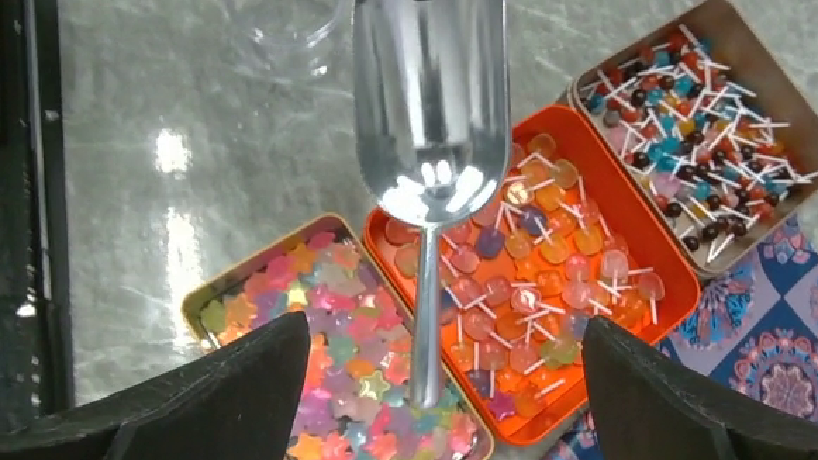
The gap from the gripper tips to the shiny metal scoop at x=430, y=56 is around 0.11 meters.
